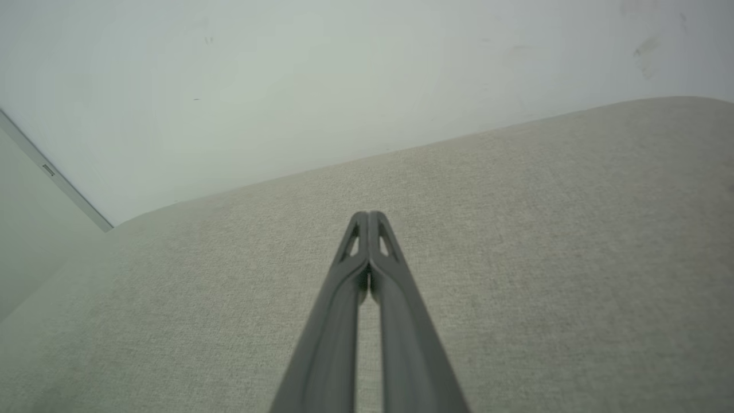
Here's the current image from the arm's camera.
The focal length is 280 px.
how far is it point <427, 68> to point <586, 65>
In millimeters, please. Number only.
279

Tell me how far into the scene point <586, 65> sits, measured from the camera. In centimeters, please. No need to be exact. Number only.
48

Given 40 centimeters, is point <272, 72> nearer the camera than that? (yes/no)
No.

